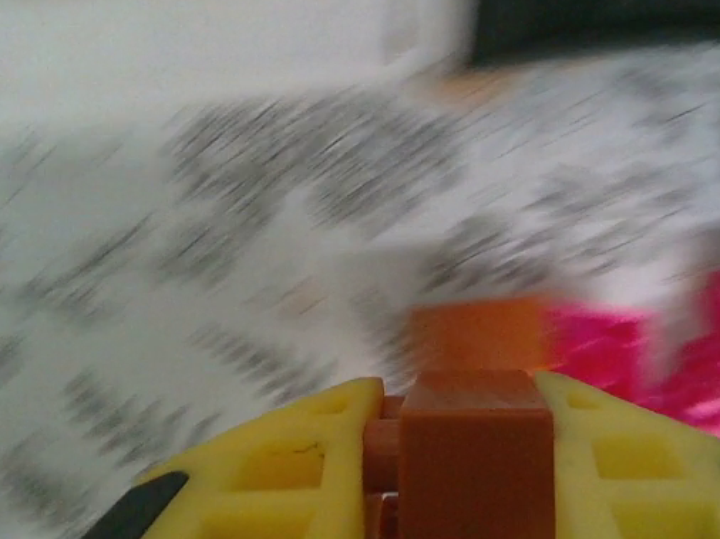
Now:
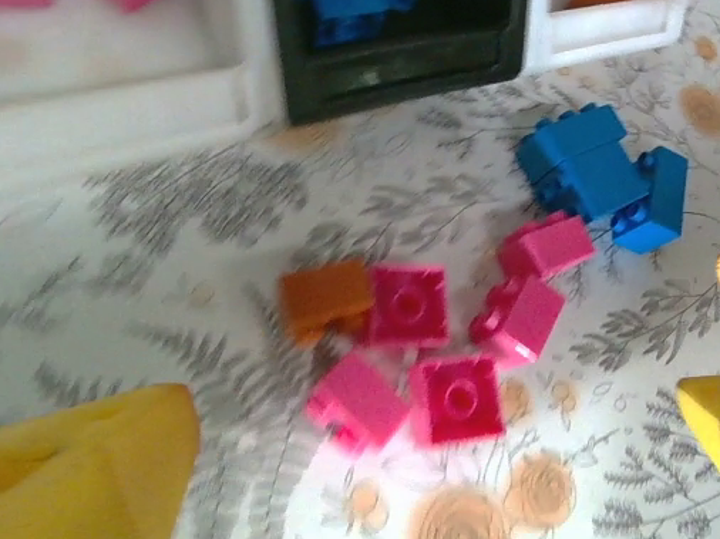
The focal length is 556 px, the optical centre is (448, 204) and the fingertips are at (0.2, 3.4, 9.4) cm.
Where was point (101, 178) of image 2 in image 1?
[183, 111]
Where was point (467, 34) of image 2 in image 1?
out of view
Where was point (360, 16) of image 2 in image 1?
out of view
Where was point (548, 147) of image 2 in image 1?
out of view
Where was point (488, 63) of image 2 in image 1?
out of view
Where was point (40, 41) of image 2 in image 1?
out of view
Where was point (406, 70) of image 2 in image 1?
[636, 8]
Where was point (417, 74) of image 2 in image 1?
[649, 17]
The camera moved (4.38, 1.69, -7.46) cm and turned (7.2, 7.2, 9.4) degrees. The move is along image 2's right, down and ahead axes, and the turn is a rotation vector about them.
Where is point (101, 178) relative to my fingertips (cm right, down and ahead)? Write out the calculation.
In image 1: (183, 111)
Lens distortion: small
Corrected for the turn = (183, 111) rotated by (-7.2, -7.2, -9.4) degrees = (87, 230)
Shift in y = 230 − 178 = 52 px
Pixels from centre = 230 − 204 = 26 px
Depth = (focal length × move down − pixels from centre × move ahead) ÷ shift = (556 × 1.69 − 26 × (-7.46)) ÷ 52 = (939.64 − (-193.96)) ÷ 52 = 1133.6 ÷ 52 = 21.8 cm
Right of the camera ≈ -13.8 cm
Down from the camera ≈ -1.0 cm
Offset = (right, down, depth) − fingertips = (-13.8, -1.0, 21.8) − (0.2, 3.4, 9.4) = (-14.0, -4.4, 12.4) cm
If I closed now, would that point be between the fingertips? no
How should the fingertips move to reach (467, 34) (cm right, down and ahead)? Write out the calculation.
In image 1: out of view, so can't triangulate
Depth by eye ≈ 25.3 cm
Right of the camera = (x − centre x) × depth ÷ focal length = (467 − 448) × 25.3 ÷ 556 = 0.9 cm
Down from the camera = (y − centre y) × depth ÷ focal length = (34 − 204) × 25.3 ÷ 556 = -7.7 cm
Offset = (right, down, depth) − fingertips = (0.9, -7.7, 25.3) − (0.2, 3.4, 9.4) = (0.7, -11.1, 15.9) cm
If I closed now, would that point be between the fingertips? no
